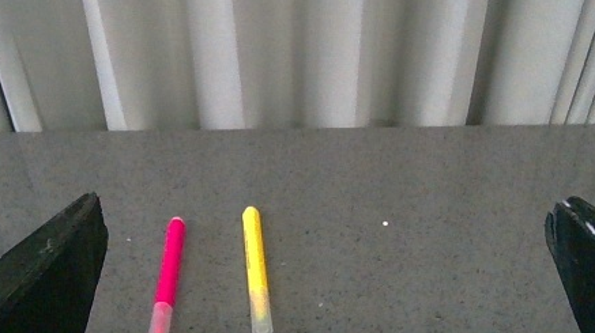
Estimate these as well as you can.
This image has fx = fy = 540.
Is the yellow marker at (256, 275) left or right of the gripper, and by how much? -> Left 0.024 m.
Current distance from fingertips to the pink pen? -> 0.387 m.
Question for the scene: gripper goes 0.2 m ahead in its facing direction — is the yellow marker at (256, 275) still beyond it? -> Yep.
